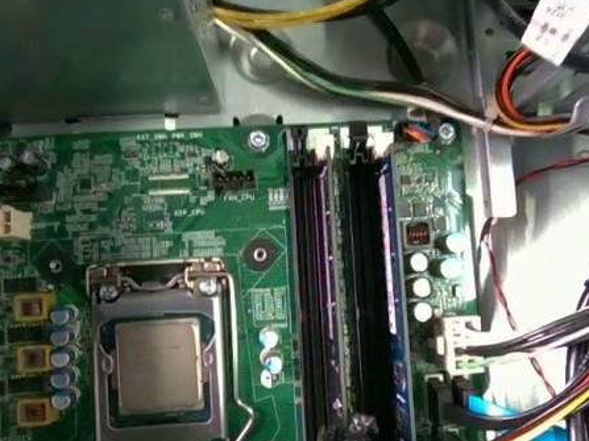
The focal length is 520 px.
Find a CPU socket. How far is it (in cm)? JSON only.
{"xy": [164, 324], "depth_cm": 18.7}
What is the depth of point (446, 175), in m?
0.20
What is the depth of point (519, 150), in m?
0.22
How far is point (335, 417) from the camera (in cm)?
19.1
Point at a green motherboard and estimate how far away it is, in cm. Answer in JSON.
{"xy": [106, 357], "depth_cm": 18.5}
